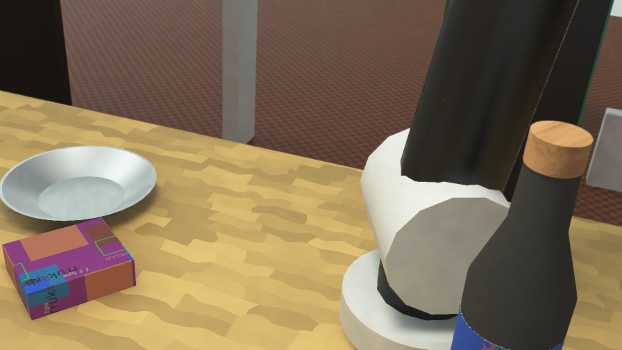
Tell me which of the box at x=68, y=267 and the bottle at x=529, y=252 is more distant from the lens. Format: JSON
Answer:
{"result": "box"}
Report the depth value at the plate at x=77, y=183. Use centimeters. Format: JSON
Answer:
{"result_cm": 70.7}
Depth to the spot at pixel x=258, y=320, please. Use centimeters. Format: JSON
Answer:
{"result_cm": 54.9}
